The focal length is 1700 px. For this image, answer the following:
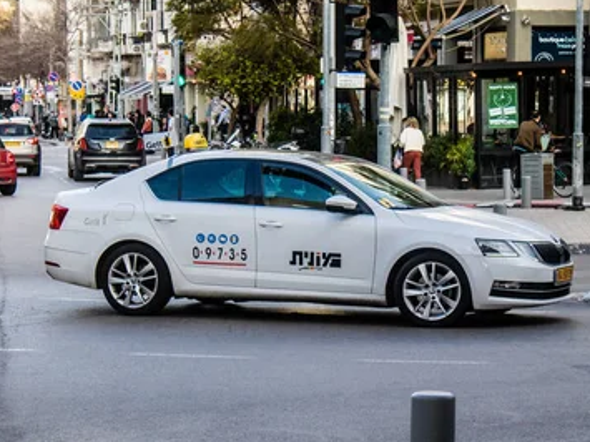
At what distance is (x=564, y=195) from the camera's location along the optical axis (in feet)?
118

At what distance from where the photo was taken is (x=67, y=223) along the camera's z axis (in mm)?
15761

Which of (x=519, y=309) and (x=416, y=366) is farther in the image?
(x=519, y=309)

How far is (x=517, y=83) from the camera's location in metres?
38.1

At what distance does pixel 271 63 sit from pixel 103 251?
38.7 m

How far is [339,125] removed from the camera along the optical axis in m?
45.9

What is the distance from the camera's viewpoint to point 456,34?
4565 centimetres

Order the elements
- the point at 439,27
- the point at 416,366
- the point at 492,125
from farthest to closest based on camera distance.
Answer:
the point at 439,27 > the point at 492,125 > the point at 416,366

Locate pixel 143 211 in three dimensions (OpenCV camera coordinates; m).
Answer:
(-1.37, -0.08, 15.41)

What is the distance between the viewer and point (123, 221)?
609 inches

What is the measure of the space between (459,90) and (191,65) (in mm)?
34905

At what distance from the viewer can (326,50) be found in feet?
93.7

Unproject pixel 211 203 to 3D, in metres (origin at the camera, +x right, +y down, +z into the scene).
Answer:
(-0.75, -0.16, 15.35)

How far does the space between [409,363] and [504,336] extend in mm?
1935

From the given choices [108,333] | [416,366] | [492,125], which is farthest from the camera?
[492,125]

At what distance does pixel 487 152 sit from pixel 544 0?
753 cm

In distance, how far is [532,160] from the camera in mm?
33743

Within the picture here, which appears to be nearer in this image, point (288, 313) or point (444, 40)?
point (288, 313)

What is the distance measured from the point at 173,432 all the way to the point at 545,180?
25423 mm

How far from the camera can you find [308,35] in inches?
1883

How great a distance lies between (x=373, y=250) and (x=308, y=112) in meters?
40.6

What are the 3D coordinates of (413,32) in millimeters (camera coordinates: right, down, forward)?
(3341, -5341, 47964)

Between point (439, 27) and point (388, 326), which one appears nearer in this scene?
point (388, 326)
